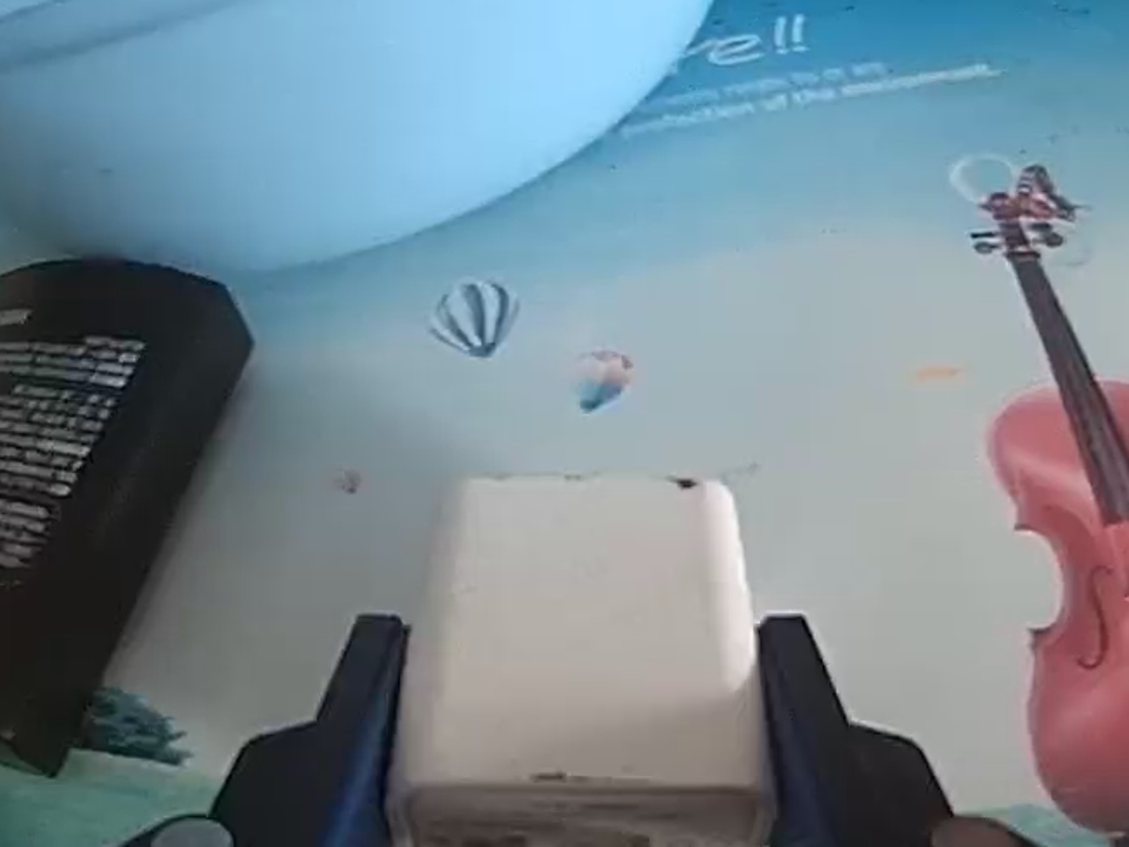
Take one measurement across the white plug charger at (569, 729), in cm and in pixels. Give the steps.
True size ≈ 3.6 cm
Edges: (397, 729), (762, 729)
Size in pixels = 762 - 397 = 365 px
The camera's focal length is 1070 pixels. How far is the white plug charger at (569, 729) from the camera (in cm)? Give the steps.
Depth = focal length * true size / size in pixels = 1070 * 3.6 / 365 = 10.6 cm
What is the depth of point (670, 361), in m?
0.174
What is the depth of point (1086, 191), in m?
0.189
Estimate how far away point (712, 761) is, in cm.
9.6
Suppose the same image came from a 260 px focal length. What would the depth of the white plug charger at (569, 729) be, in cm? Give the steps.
Depth = focal length * true size / size in pixels = 260 * 3.6 / 365 = 2.6 cm
